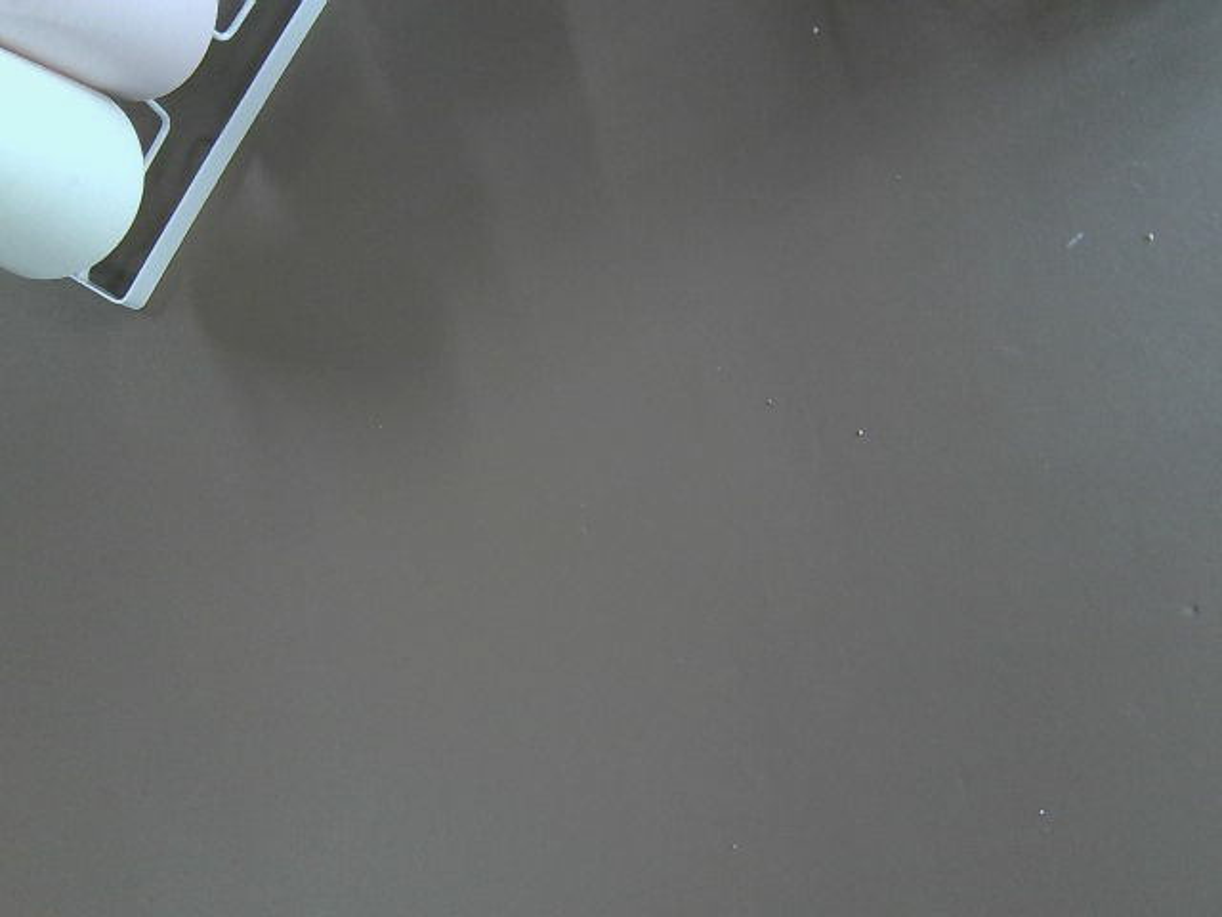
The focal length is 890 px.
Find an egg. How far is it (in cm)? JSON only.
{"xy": [69, 144], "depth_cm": 29.4}
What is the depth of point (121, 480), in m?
0.403
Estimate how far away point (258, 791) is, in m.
0.396
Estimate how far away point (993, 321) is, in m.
0.387
